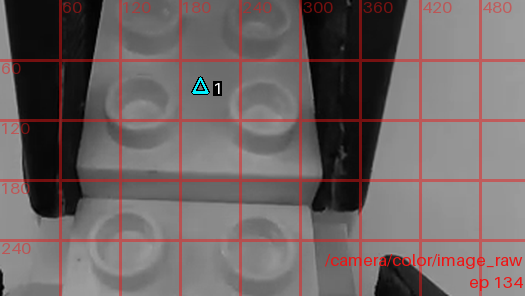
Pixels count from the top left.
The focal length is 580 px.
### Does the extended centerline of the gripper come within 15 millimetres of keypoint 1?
No.

